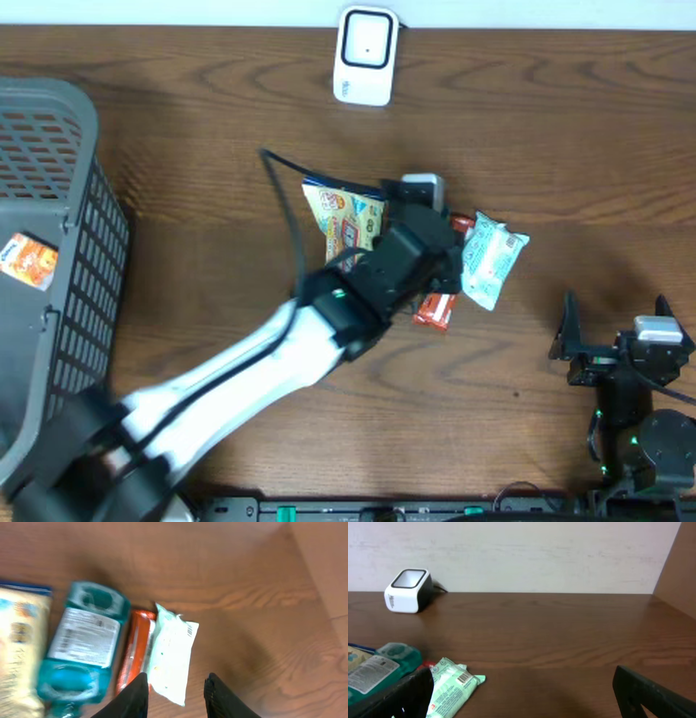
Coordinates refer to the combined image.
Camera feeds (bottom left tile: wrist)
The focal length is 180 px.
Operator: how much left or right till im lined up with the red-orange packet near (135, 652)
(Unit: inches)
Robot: 1.9 inches left.
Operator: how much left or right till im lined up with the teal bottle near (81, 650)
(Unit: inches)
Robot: 3.7 inches left.
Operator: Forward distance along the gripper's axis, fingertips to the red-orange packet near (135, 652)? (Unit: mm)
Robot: 105 millimetres.
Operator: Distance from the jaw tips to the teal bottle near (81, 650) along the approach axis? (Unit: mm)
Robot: 75 millimetres.
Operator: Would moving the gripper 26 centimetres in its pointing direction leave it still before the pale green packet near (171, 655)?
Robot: No.
